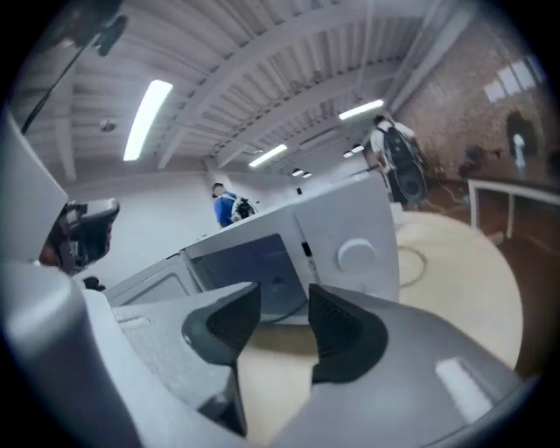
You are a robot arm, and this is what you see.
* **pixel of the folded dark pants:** Not found
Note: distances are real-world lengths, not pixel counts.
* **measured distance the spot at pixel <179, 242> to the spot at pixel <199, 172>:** 1.75 meters
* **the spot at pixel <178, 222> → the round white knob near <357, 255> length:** 2.99 meters
